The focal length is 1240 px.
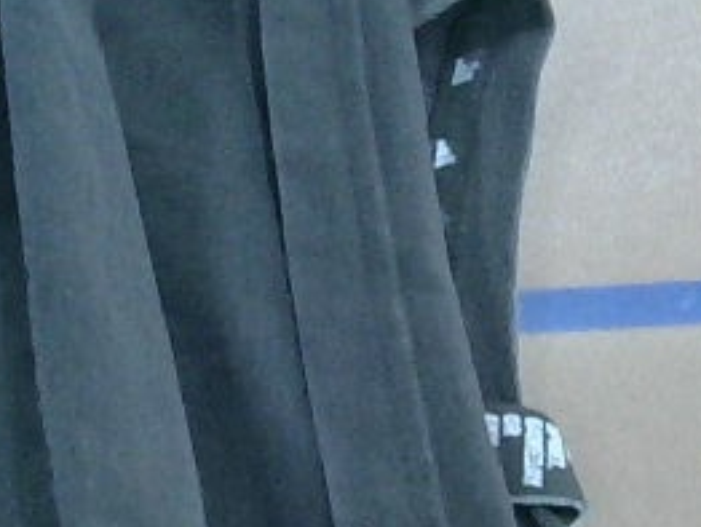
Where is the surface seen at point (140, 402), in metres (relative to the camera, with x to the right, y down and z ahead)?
(-0.041, 0.027, 0.241)

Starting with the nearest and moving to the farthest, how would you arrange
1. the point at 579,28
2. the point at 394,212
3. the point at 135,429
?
the point at 135,429
the point at 394,212
the point at 579,28

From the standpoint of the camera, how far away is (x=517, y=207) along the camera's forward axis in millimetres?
264

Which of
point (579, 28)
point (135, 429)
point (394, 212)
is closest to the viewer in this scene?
point (135, 429)

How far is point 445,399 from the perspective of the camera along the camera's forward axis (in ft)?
0.802

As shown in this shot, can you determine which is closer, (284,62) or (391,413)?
(391,413)

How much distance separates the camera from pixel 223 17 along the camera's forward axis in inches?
11.11

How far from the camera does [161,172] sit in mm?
268

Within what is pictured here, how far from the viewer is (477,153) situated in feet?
0.875

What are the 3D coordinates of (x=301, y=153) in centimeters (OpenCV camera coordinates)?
(-1.1, -2.3, 26.7)

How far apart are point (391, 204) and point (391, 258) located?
1.2 cm

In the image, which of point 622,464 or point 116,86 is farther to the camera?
point 116,86

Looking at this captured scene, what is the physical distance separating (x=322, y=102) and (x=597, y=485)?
0.100 m

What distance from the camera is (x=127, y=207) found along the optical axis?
0.855ft

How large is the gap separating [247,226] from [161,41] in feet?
0.161

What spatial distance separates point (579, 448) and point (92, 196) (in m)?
0.112

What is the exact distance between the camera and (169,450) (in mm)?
238

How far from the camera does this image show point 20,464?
243 millimetres

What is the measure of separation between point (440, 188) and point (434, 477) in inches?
2.47

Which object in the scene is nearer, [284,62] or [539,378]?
[539,378]

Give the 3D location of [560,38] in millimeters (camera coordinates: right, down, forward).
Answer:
(47, -50, 288)

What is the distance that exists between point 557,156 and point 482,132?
0.062ft

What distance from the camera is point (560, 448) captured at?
244 mm
